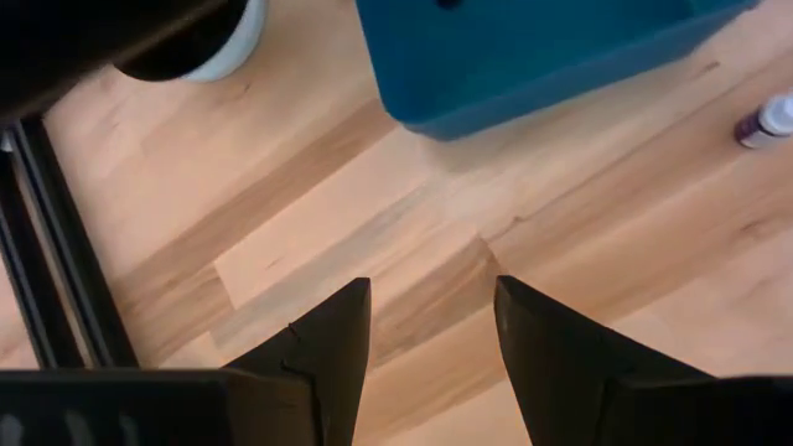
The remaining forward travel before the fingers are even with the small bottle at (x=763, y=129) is 4in.
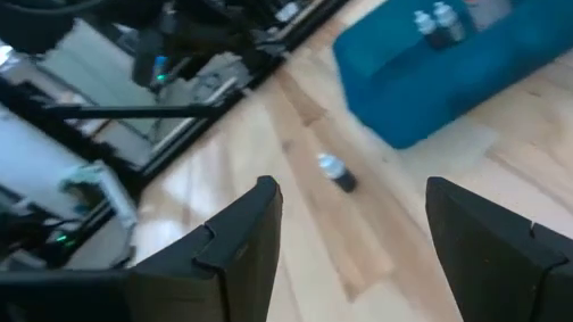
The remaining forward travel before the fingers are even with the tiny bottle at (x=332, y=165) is 9in.
